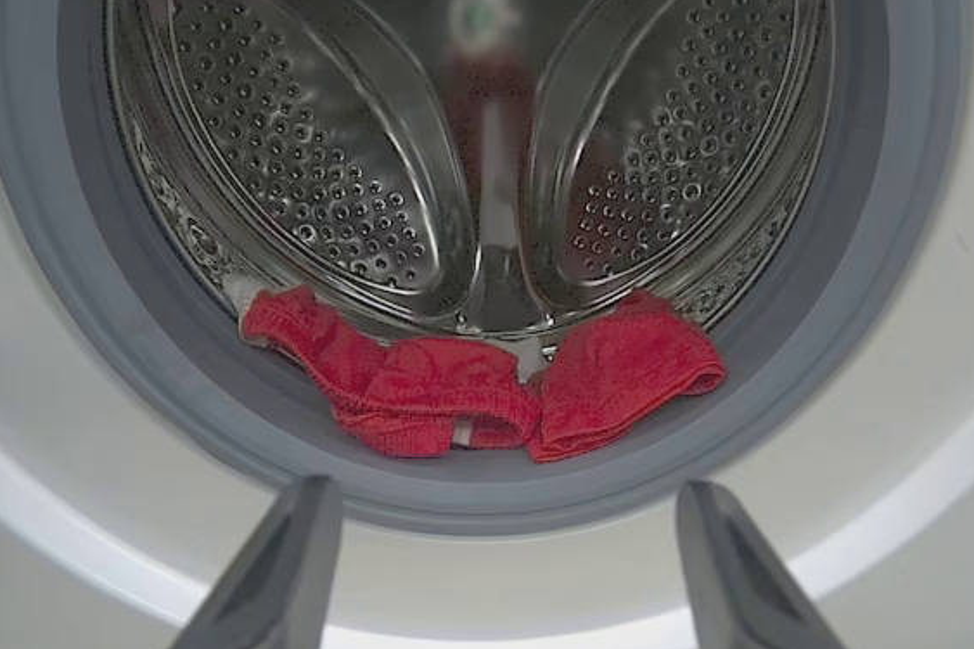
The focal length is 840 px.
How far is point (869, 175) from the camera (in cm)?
28.0
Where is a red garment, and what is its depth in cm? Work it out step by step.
Pixel: (634, 360)
Endpoints: (542, 409), (695, 328)
Span in the image = sqrt((695 - 542)^2 + (409 - 328)^2) = 173 px
Physical span: about 7.0 cm
Depth = focal length * physical span / span in the image = 840 * 7.0 / 173 = 34.0 cm
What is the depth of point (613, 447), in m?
0.34
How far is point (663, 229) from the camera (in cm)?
67.9
